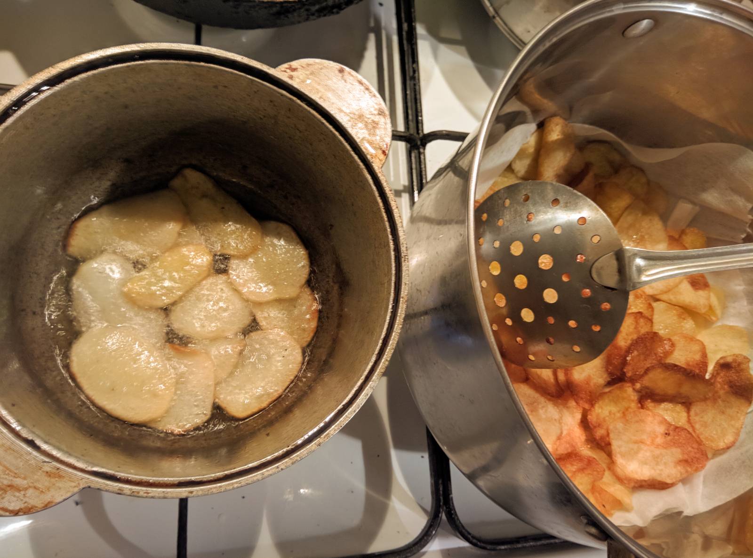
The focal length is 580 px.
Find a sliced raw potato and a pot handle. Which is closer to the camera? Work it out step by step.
Sliced raw potato: at (129, 227), depth ≈ 31.6 cm
Pot handle: at (345, 101), depth ≈ 26.6 cm
Depths: 26.6 < 31.6
Closer: pot handle
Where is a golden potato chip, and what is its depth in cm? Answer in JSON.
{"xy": [653, 450], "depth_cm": 28.7}
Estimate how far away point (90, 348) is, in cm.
29.5
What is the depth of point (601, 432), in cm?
30.0
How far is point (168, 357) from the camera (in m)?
0.304
